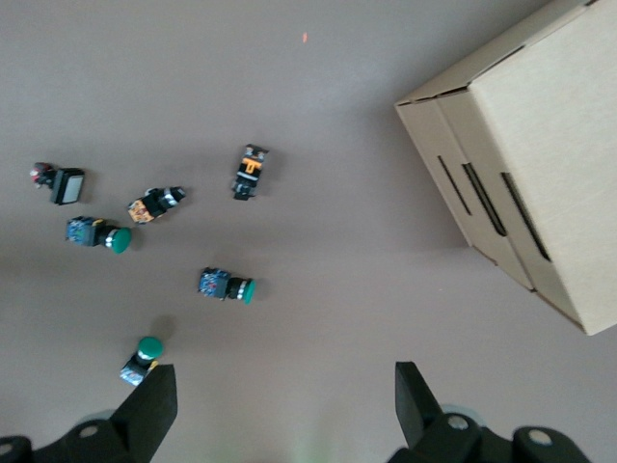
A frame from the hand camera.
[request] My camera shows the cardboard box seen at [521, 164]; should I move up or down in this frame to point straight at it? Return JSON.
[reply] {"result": "up"}
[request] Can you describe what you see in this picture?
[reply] Several small dark objects with colourful labels or parts, some with teal ends, lie scattered on a plain grey surface, with a large beige box at the right and two black gripper fingers at the bottom.
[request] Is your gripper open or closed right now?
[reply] It is open, with its two fingers spread apart.
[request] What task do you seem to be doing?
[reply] Probably picking up small scattered items
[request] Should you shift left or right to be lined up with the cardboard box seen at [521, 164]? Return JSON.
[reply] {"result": "right"}
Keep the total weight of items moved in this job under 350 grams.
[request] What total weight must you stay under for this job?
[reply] 350 grams
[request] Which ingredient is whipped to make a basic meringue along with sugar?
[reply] Egg whites
